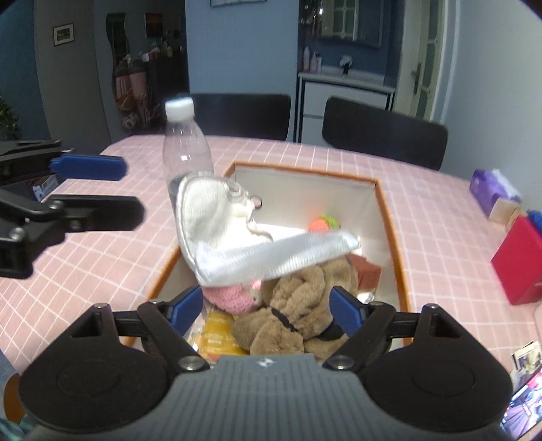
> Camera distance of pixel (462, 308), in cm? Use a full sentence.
From the viewpoint of this photo, pixel (462, 308) is 28.4 centimeters away.
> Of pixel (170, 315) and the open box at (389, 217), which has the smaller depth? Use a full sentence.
Looking at pixel (170, 315) and the open box at (389, 217), what sits nearer the lens is pixel (170, 315).
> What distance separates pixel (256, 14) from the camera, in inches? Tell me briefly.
Along the camera's viewing axis, pixel (256, 14) is 52.9 inches out.
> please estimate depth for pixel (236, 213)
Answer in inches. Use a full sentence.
Seen from the camera, pixel (236, 213) lies at a depth of 12.7 inches.
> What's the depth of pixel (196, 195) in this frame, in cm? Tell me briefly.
The depth of pixel (196, 195) is 24.7 centimeters.
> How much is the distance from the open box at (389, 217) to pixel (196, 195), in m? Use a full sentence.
The open box at (389, 217) and pixel (196, 195) sit about 0.209 meters from each other.
